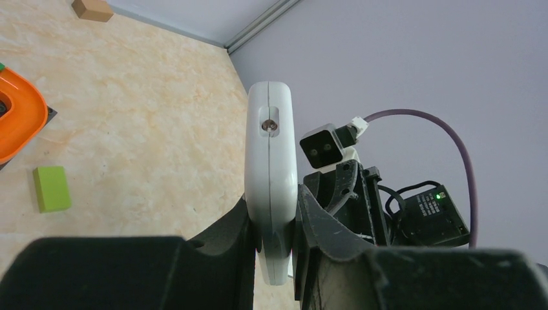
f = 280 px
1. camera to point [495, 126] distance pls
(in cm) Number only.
63.9
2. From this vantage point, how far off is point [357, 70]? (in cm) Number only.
75.1
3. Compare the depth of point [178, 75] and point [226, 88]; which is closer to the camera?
point [178, 75]
